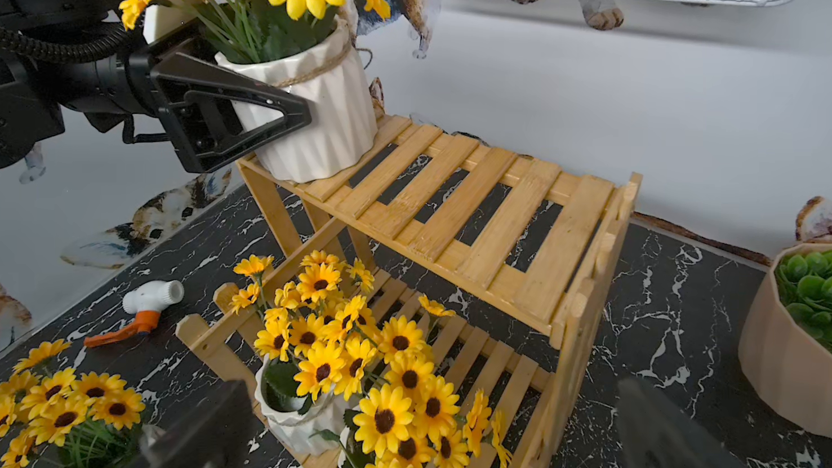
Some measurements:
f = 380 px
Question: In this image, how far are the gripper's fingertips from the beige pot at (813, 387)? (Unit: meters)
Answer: 0.403m

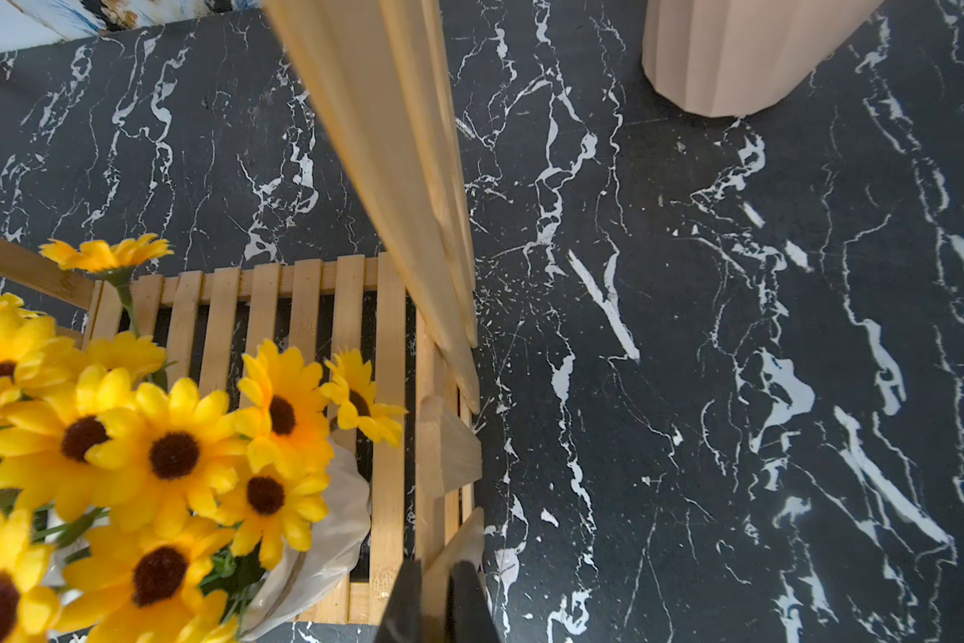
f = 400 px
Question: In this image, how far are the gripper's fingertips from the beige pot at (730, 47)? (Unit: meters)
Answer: 0.299m

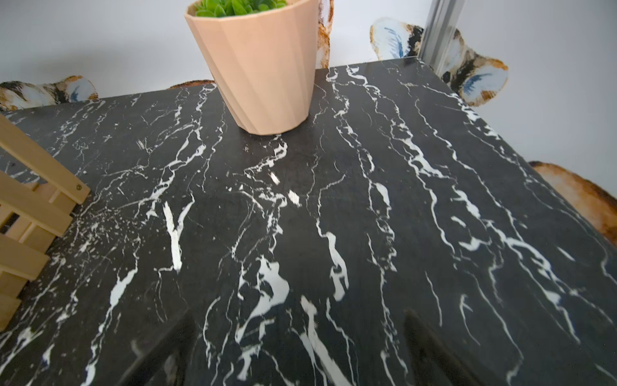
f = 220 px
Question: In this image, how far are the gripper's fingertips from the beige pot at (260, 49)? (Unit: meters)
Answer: 0.206m

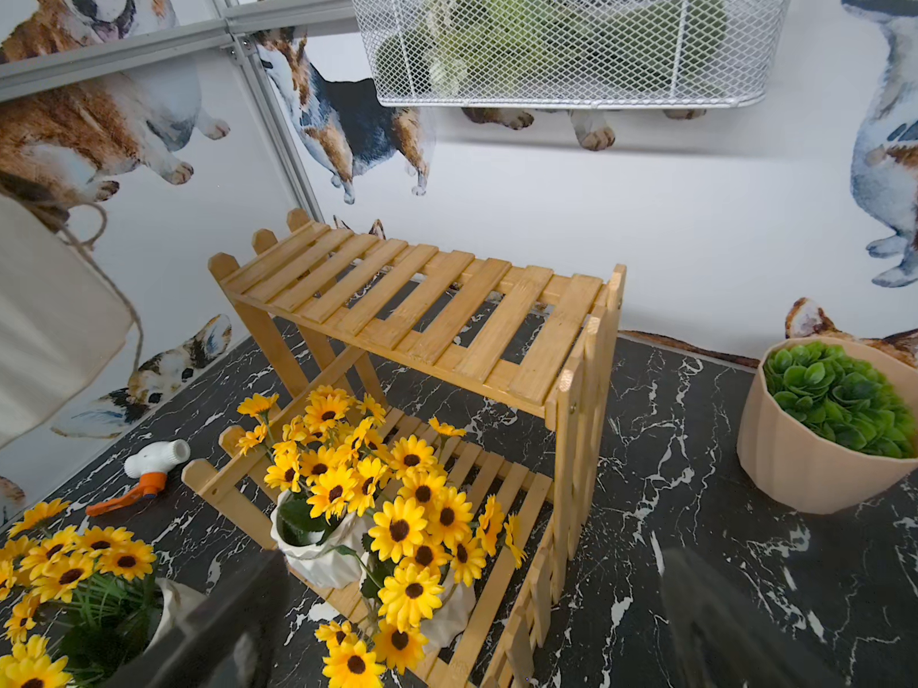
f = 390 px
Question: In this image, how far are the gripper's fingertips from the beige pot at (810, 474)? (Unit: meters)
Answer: 0.395m

